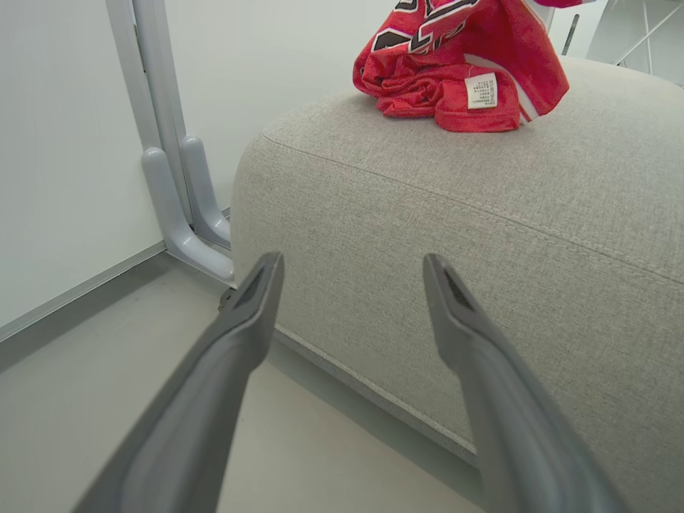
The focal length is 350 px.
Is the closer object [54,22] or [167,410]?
[167,410]

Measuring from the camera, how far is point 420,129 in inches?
12.09

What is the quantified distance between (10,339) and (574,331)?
69.6cm

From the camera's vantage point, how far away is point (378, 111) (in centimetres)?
33.6

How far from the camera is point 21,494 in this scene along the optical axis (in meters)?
0.353

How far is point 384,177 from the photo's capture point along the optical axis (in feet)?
0.925

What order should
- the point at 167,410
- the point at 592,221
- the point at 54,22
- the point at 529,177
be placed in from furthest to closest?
the point at 54,22, the point at 529,177, the point at 592,221, the point at 167,410

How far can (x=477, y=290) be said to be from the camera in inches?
9.69

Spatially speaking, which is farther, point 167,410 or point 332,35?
point 332,35

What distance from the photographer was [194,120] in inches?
22.01

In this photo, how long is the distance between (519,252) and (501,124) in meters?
0.128

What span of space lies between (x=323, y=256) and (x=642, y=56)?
384.4 centimetres

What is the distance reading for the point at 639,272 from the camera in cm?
20.9

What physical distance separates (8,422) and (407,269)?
51.6 cm

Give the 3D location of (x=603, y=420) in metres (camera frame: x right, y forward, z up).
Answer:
(0.176, 0.230, -0.110)

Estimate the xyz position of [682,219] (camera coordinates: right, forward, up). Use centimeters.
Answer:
(22.5, 22.0, 2.5)

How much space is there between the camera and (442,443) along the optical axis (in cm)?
35.7
